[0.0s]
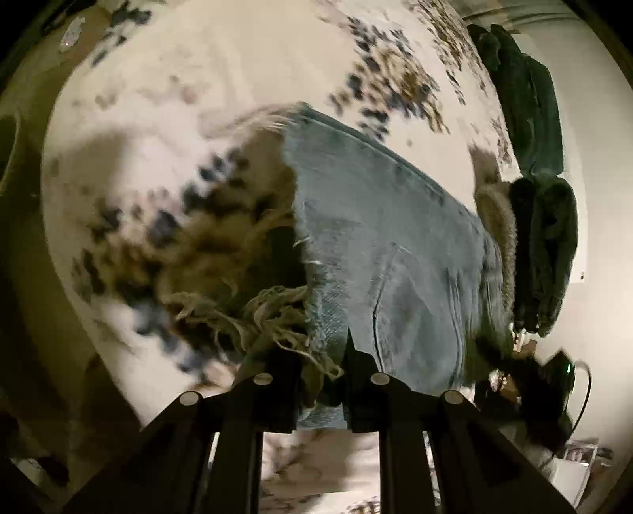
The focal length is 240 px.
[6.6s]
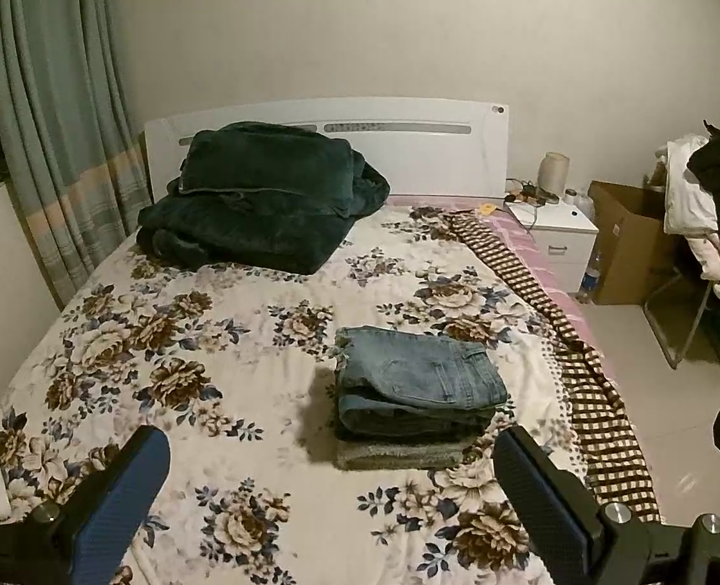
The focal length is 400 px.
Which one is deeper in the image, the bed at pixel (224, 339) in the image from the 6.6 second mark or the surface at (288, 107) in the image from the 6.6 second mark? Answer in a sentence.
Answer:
It's the surface at (288, 107) in the image from the 6.6 second mark.
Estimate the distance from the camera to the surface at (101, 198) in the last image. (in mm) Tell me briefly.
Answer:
Around 1645 mm.
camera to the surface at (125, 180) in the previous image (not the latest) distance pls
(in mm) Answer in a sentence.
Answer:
The depth is 151 mm.
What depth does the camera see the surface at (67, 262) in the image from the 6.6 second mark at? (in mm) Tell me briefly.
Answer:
About 1384 mm.
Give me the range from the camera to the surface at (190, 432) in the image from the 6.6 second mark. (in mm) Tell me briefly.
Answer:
Close to 843 mm.
